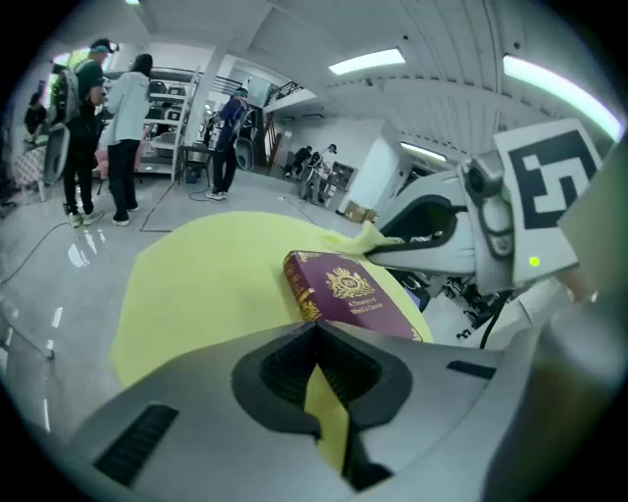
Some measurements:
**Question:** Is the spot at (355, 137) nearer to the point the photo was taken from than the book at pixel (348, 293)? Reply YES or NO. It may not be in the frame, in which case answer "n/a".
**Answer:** NO

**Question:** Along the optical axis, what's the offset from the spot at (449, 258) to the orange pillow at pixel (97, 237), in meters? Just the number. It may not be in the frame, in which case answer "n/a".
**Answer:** n/a

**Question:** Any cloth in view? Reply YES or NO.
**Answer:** YES

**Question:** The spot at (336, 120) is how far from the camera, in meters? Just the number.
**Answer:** 3.37

